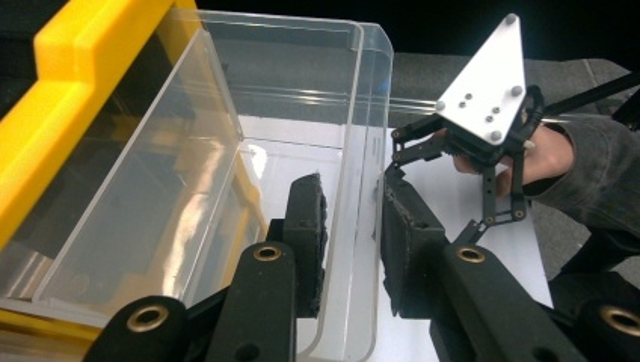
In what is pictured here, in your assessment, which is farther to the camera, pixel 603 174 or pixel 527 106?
pixel 603 174

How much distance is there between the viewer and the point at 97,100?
0.317ft

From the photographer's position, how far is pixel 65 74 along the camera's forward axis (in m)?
0.093

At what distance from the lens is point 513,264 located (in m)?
0.378

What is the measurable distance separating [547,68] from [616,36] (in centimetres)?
66.3

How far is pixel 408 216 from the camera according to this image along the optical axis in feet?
0.265

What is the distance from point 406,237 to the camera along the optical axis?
0.255 feet

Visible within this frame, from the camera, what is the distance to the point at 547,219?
118.2 centimetres

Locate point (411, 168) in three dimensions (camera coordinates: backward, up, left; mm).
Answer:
(-454, 17, -129)

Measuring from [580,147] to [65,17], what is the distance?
404 mm

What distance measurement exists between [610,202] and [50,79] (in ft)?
1.511

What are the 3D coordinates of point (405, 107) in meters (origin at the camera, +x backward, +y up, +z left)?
(-1.288, 0.286, -0.343)

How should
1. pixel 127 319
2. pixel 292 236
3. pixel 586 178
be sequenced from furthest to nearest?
pixel 586 178 → pixel 292 236 → pixel 127 319

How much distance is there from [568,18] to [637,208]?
3.470ft

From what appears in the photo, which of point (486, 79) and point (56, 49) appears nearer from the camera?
point (56, 49)

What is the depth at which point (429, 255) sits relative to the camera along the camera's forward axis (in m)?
0.077

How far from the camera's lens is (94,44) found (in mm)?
93

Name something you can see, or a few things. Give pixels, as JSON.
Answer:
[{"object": "clear plastic drawer", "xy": [227, 136]}]
